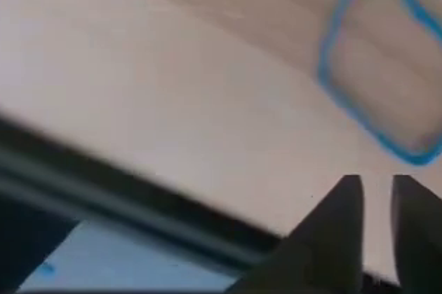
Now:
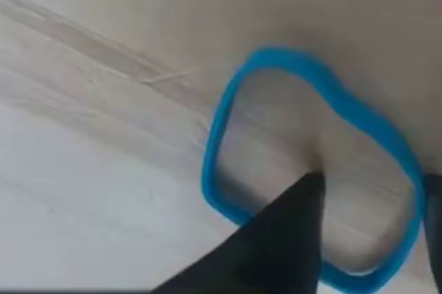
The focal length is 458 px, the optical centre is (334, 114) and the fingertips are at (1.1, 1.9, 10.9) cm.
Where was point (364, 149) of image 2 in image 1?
[426, 46]
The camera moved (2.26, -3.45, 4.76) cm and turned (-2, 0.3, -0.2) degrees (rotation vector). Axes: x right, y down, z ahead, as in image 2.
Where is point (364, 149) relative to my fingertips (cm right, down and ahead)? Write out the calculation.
In image 1: (426, 46)
Lens distortion: small
With the camera's turn undone = (426, 46) rotated by (2, -0.3, 0.2) degrees = (424, 30)
Parallax in y = 30 − 149 = -119 px
Pixels from centre = 30 − 114 = -84 px
Depth = (focal length × move down − pixels from centre × move ahead) ÷ parallax = (458 × (-3.45) − (-84) × 4.76) ÷ (-119) = (-1580.1 − (-399.84)) ÷ (-119) = -1180.26 ÷ (-119) = 9.9 cm
Right of the camera = (x − centre x) × depth ÷ focal length = (364 − 334) × 9.9 ÷ 458 = 0.6 cm
Down from the camera = (y − centre y) × depth ÷ focal length = (149 − 114) × 9.9 ÷ 458 = 0.8 cm
From the fingertips = (right, down, depth) − fingertips = (0.6, 0.8, 9.9) − (1.1, 1.9, 10.9) = (-0.5, -1.1, -1.0) cm
Would closing now pinch that exact spot? maybe
